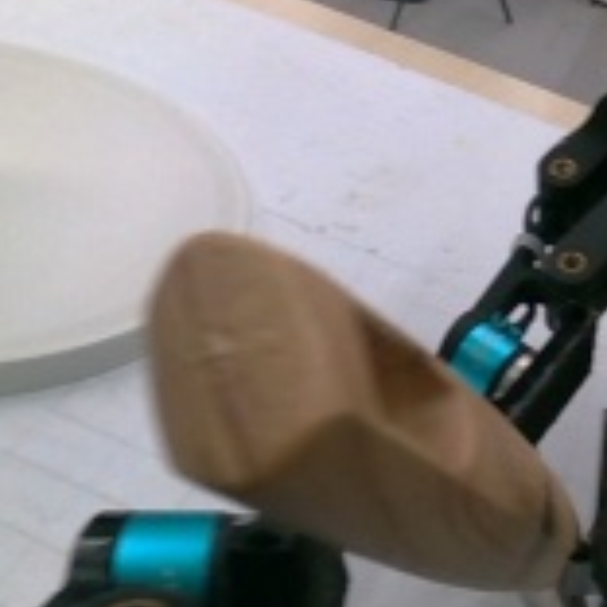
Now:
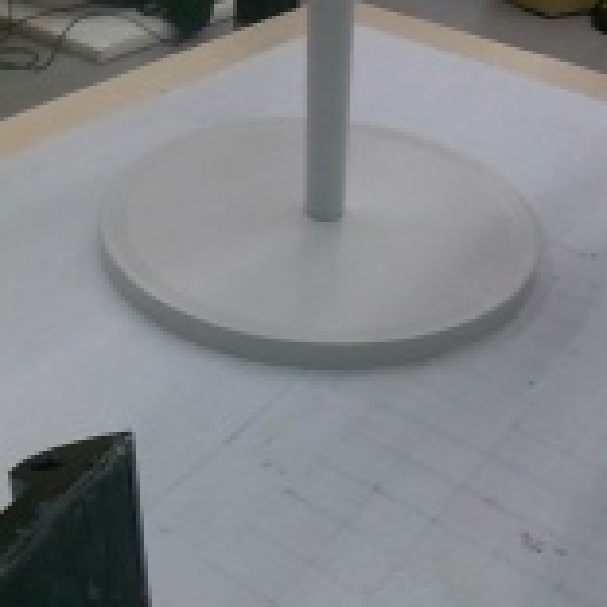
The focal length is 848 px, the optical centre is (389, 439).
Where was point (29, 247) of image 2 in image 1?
out of view
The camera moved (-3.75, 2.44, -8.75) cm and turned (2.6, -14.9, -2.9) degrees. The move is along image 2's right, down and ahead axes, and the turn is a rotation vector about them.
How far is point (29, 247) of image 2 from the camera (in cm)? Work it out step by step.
In image 1: out of view, so can't triangulate
Estimated depth ≈ 38.3 cm
